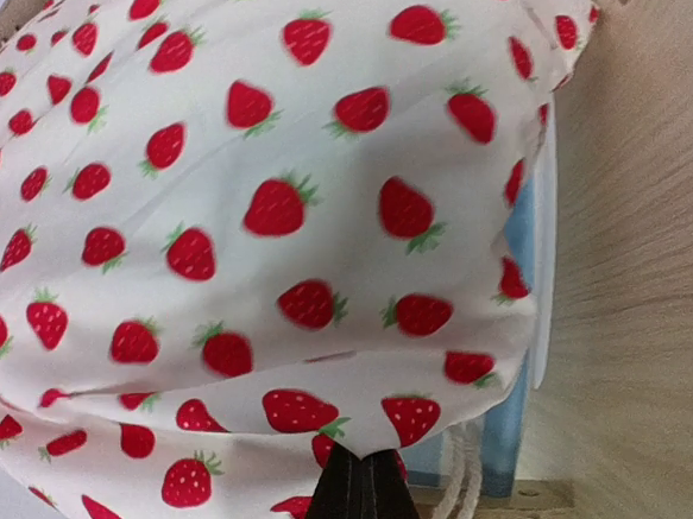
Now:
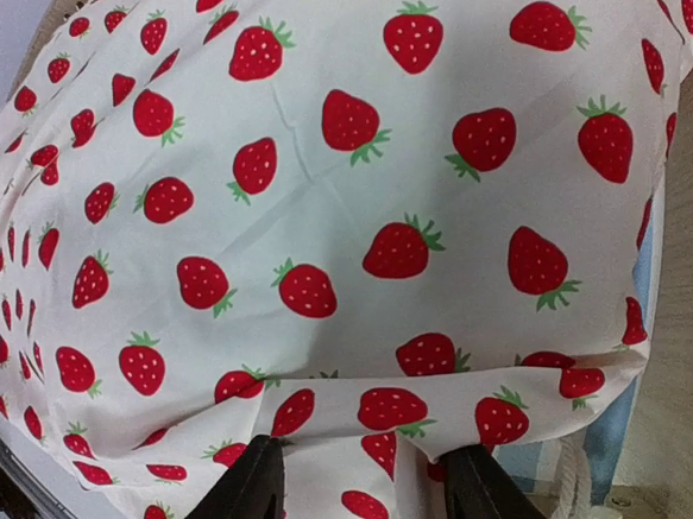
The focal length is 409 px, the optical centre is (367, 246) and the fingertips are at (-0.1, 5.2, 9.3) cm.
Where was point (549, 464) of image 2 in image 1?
[450, 459]
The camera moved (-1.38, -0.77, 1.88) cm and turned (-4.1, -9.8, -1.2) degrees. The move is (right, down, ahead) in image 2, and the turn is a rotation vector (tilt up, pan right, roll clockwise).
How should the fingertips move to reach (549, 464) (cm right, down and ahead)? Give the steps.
Same point in image 1: (450, 459)
Lens distortion: too large to triangulate
Depth by eye ~ 15.6 cm
Right of the camera ~ 8.3 cm
Down from the camera ~ 10.0 cm
Offset = (right, down, depth) - fingertips = (8.3, 10.0, 15.6) - (-0.1, 5.2, 9.3) = (8.4, 4.8, 6.3) cm
Between the fingers? no
